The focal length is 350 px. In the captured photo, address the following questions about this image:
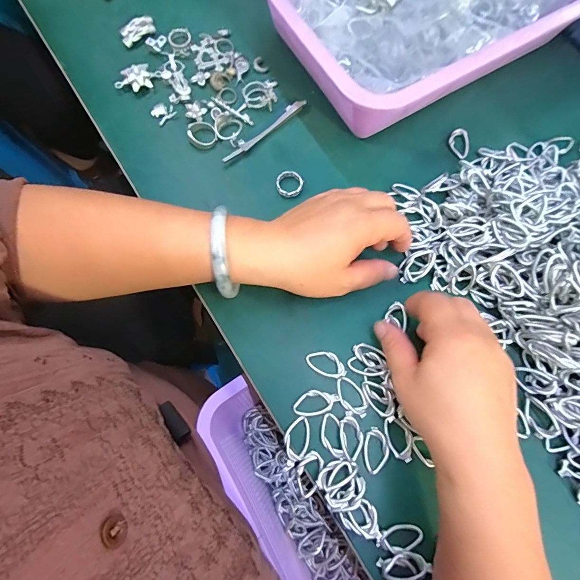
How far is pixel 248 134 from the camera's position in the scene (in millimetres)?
335

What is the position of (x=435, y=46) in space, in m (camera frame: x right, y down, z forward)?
(0.134, -0.224, 0.320)

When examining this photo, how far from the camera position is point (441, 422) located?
0.20 metres

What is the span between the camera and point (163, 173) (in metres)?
0.33

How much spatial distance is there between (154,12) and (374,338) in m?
0.40

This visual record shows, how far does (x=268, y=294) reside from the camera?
0.969ft

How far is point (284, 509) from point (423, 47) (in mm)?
452

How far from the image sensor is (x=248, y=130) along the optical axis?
336mm

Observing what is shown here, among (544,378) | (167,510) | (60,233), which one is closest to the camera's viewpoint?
(167,510)

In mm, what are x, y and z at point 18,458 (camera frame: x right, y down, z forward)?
(-113, 70, 145)

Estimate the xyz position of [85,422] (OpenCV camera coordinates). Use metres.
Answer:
(-0.101, 0.065, 0.172)

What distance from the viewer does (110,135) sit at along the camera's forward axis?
0.34 meters

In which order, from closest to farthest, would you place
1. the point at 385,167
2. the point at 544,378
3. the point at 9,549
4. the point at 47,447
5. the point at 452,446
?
the point at 9,549, the point at 47,447, the point at 452,446, the point at 544,378, the point at 385,167

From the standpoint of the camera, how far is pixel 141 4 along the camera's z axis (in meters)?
0.36

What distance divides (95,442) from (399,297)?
9.32 inches

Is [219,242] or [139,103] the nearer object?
[219,242]

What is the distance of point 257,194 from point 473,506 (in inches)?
10.98

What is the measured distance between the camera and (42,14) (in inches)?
14.52

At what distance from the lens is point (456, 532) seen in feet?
0.62

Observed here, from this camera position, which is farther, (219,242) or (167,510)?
(219,242)

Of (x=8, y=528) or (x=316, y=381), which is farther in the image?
(x=316, y=381)

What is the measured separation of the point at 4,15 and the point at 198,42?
524 millimetres

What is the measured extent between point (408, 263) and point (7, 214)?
29.1 cm
